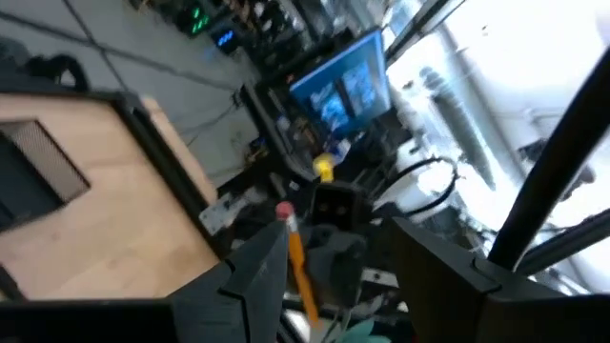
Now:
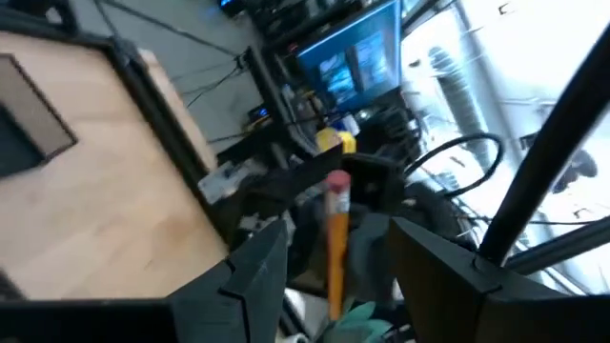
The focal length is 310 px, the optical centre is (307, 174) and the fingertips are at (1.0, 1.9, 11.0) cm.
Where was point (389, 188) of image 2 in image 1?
[355, 210]
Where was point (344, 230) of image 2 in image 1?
[300, 248]
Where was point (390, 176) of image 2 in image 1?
[356, 200]
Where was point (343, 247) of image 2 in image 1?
[303, 261]
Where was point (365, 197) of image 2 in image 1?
[335, 219]
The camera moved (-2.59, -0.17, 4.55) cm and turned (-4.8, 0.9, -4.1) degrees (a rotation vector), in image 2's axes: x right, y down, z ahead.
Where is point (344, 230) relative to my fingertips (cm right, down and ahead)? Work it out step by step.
Match in image 1: (300, 248)
Lens distortion: small
Corrected for the turn = (300, 248) rotated by (4.8, -0.9, 4.1) degrees = (291, 220)
Shift in x = 291 − 344 = -53 px
Pixels from centre = 291 − 307 = -16 px
Depth = (focal length × move right − pixels from centre × move ahead) / shift = (310 × (-2.59) − (-16) × 4.55) / (-53) = (-802.9 − (-72.8)) / (-53) = -730.1 / (-53) = 13.8 cm
Right of the camera = (x − centre x) × depth / focal length = (344 − 307) × 13.8 / 310 = 1.6 cm
Down from the camera = (y − centre y) × depth / focal length = (230 − 174) × 13.8 / 310 = 2.5 cm
Offset = (right, down, depth) − fingertips = (1.6, 2.5, 13.8) − (1.0, 1.9, 11.0) = (0.6, 0.6, 2.8) cm
Between the fingers? no
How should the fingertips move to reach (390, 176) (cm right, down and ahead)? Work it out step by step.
Match in image 1: (356, 200)
Lens distortion: small
Corrected for the turn = (356, 200) rotated by (4.8, -0.9, 4.1) degrees = (350, 177)
Shift in x = 350 − 390 = -40 px
Pixels from centre = 350 − 307 = 43 px
Depth = (focal length × move right − pixels from centre × move ahead) / shift = (310 × (-2.59) − 43 × 4.55) / (-40) = (-802.9 − 195.65) / (-40) = -998.55 / (-40) = 25.0 cm
Right of the camera = (x − centre x) × depth / focal length = (390 − 307) × 25.0 / 310 = 6.7 cm
Down from the camera = (y − centre y) × depth / focal length = (176 − 174) × 25.0 / 310 = 0.2 cm
Offset = (right, down, depth) − fingertips = (6.7, 0.2, 25.0) − (1.0, 1.9, 11.0) = (5.7, -1.7, 14.0) cm
Between the fingers? no
